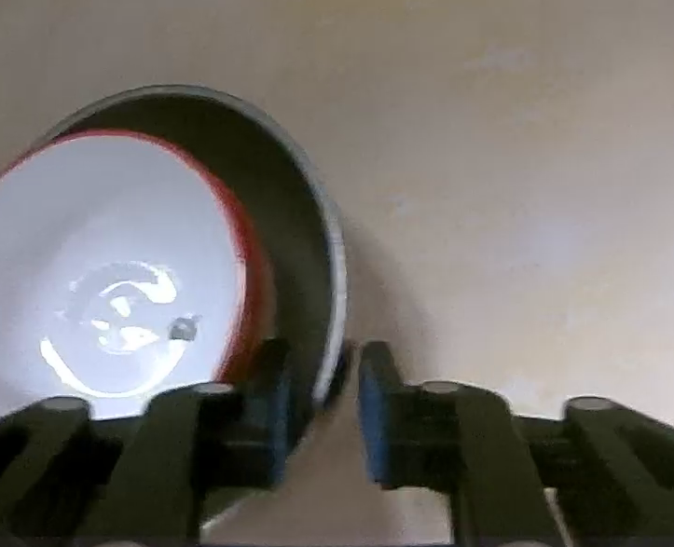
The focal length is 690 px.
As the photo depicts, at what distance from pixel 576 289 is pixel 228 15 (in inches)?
6.29

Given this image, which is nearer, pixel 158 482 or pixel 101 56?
pixel 158 482

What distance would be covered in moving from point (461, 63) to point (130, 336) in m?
0.133

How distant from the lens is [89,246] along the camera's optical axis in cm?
14.6

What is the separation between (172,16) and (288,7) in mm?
51

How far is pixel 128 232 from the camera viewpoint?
14.1cm

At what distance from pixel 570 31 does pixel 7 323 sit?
0.589ft

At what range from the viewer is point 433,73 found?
208mm

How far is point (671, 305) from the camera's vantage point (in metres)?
0.166

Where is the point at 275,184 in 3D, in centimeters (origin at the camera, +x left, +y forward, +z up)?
(1.2, 13.5, 1.8)

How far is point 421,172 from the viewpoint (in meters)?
0.200

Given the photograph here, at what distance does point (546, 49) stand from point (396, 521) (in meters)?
0.146

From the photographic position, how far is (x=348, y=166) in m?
0.208

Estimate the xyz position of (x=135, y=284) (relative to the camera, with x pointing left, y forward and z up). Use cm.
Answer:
(4.2, 14.0, -0.3)

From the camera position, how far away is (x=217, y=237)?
13.0 cm

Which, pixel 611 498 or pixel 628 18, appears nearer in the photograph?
pixel 611 498

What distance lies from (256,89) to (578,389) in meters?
0.143

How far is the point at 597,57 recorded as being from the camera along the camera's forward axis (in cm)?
19.1

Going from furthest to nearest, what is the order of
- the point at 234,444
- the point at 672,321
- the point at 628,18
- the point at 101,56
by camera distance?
the point at 101,56 > the point at 628,18 > the point at 672,321 > the point at 234,444

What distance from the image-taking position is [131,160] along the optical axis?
138mm

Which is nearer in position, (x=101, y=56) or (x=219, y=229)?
(x=219, y=229)

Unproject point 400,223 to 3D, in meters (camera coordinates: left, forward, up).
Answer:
(-0.018, 0.198, 0.015)

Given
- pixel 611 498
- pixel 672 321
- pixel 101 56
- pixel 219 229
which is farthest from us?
pixel 101 56
